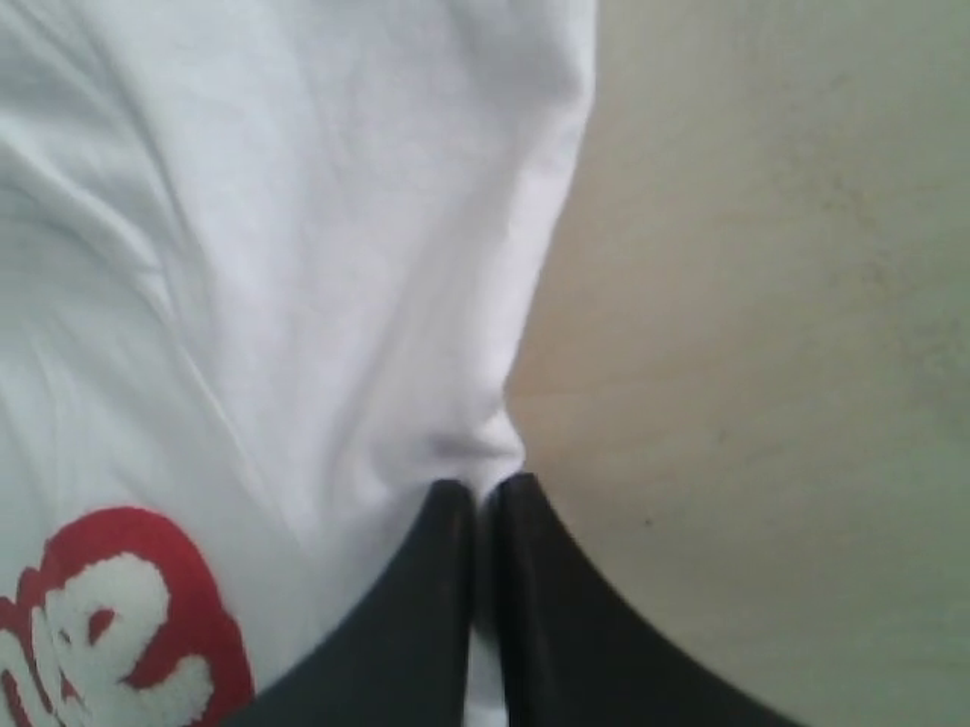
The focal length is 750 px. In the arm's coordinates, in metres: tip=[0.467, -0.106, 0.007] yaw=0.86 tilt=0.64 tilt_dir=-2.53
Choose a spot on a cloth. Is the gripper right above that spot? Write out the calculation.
Cloth: at (281, 208)
Going straight down, the gripper lands at: (521, 523)
Gap right in the picture ≈ -0.048 m
Gap up in the picture ≈ 0.051 m
Picture right, in the arm's axes = (cos(yaw), sin(yaw)) = (cos(0.86), sin(0.86)) = (0.652, 0.758)
Picture up, in the arm's axes = (-sin(yaw), cos(yaw)) = (-0.758, 0.652)
Move = gap right × picture right + gap up × picture up = -0.048 × (0.652, 0.758) + 0.051 × (-0.758, 0.652) = (-0.070, -0.003) m
Goal = tip + move = (0.467, -0.106) + (-0.070, -0.003) = (0.397, -0.109) m
Distance to move = √((-0.070)² + (-0.003)²) = 0.070 m
Lined up (within 0.02 m)? 0.070 ≥ 0.02, so no
